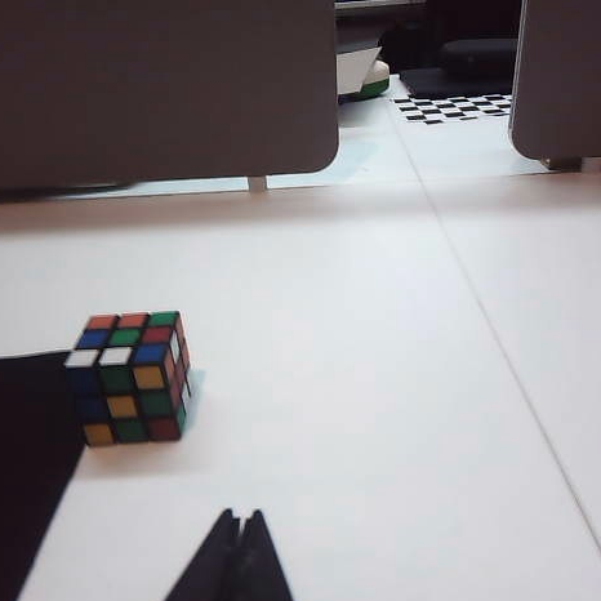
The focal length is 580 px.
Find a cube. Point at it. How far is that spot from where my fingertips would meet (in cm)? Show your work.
Where the fingertips would meet: at (245, 536), depth ≈ 9.6 cm
Cube: at (128, 361), depth ≈ 32.5 cm
Ahead = object depth - fingertip depth = 32.5 - 9.6 = 22.9 cm
Right of the fingertips ≈ -8.6 cm
Down from the fingertips ≈ -0.7 cm
Straight-line distance = √(ahead² + right² + down²) = √(22.9² + (-8.6)² + (-0.7)²) = 24.5 cm
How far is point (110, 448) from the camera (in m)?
0.351
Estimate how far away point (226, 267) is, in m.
0.547
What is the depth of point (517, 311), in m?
0.451
